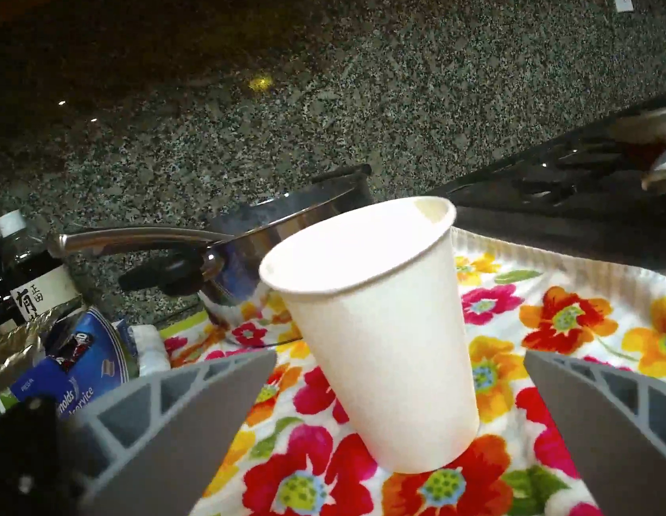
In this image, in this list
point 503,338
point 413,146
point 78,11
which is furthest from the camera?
point 413,146

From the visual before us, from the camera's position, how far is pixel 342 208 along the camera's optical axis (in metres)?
0.33

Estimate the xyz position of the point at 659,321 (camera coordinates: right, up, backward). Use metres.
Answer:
(0.174, -0.036, -0.173)

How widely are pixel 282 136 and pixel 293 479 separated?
0.48 m

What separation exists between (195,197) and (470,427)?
19.11 inches

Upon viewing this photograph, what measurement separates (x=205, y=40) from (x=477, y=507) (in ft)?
1.94

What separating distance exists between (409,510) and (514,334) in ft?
0.41

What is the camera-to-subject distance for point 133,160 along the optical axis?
1.699 feet

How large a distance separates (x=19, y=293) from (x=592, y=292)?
0.54 meters

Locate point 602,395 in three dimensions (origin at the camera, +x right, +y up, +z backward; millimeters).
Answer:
(55, -29, -70)

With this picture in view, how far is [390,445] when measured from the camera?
6.31 inches

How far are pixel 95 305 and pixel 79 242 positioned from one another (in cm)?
36.4

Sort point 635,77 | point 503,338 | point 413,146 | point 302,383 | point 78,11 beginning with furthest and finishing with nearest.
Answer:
point 635,77 → point 413,146 → point 78,11 → point 302,383 → point 503,338

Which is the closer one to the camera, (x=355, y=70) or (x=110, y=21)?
(x=110, y=21)

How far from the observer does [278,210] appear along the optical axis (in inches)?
12.46

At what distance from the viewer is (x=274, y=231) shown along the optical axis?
0.988ft

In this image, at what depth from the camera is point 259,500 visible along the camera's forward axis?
0.19 meters

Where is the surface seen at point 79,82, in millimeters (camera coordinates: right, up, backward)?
(-334, 224, -480)

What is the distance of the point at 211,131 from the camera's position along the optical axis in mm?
538

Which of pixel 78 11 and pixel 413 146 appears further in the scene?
pixel 413 146

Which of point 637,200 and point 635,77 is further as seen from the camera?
point 635,77

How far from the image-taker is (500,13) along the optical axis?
2.060 ft

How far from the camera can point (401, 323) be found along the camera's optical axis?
0.13m
